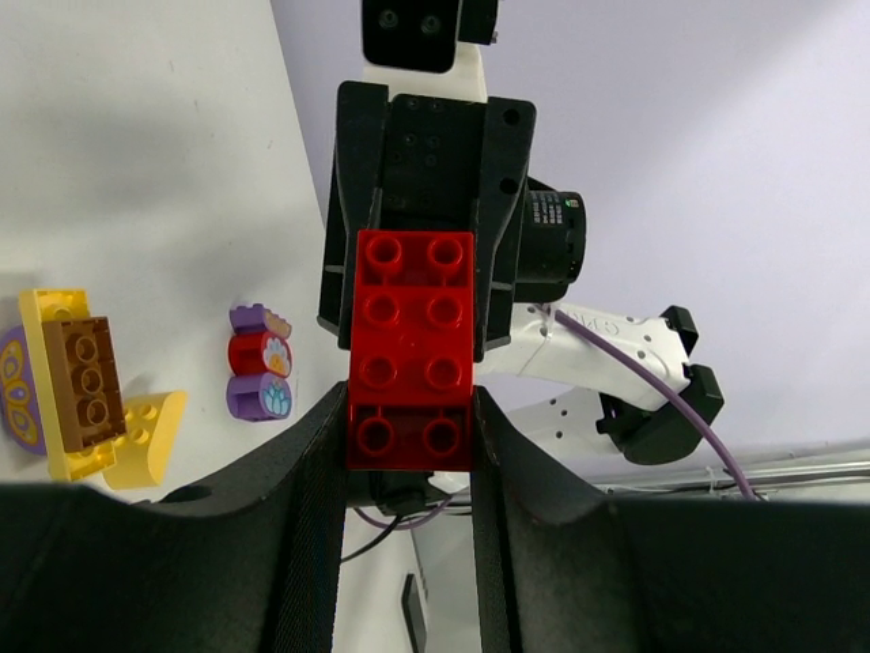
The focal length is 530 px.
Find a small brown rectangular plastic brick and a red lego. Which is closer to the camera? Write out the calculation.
Small brown rectangular plastic brick: at (86, 387), depth ≈ 26.6 cm
Red lego: at (412, 336), depth ≈ 13.2 cm
Depths: 13.2 < 26.6
Closer to the camera: red lego
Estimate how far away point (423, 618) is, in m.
1.033
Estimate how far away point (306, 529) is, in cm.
8.8
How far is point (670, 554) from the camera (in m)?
0.032
